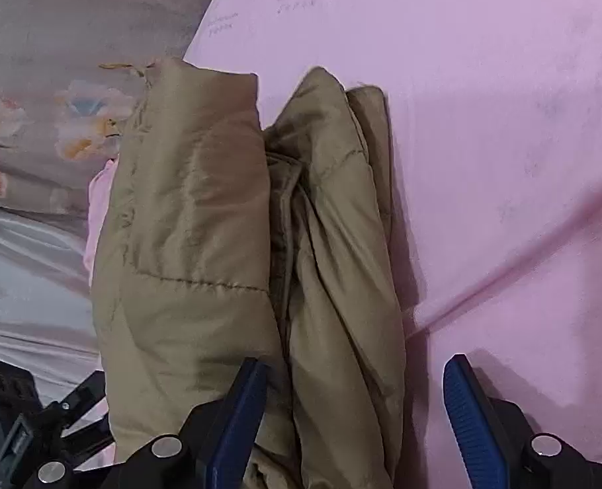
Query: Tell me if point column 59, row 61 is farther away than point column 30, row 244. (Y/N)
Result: N
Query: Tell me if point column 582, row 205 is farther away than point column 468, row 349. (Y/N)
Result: N
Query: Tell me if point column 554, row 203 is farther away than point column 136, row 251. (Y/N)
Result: N
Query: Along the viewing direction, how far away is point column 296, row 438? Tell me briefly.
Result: 0.13 m.
